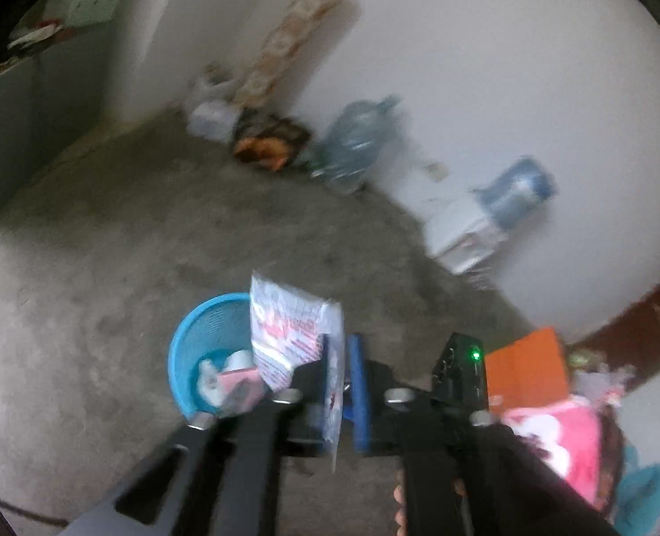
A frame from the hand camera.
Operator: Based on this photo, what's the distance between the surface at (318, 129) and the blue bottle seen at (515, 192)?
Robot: My estimate is 39.6 inches.
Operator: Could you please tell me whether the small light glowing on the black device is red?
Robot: No, the small glowing light is green.
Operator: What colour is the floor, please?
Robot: The floor is grey.
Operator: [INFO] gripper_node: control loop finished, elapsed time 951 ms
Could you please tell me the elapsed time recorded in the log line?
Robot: 951 ms
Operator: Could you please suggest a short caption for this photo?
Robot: Gripper holding a plastic packet over a basket
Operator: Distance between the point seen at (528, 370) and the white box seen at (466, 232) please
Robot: About 28.4 inches apart.
